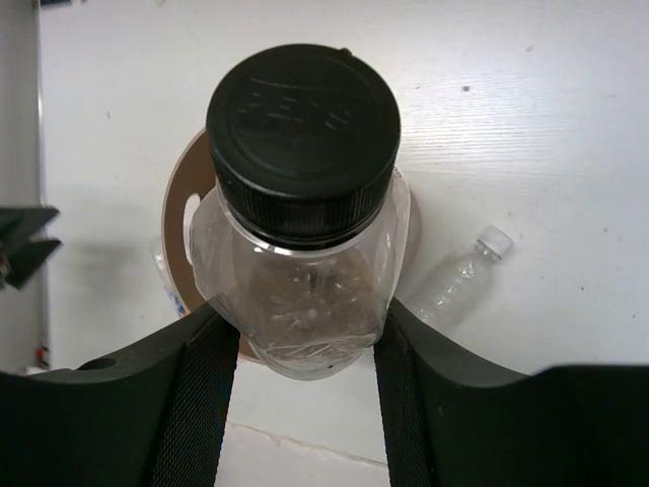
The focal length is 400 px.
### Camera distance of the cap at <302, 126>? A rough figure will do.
74 mm.

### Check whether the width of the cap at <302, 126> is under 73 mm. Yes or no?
Yes.

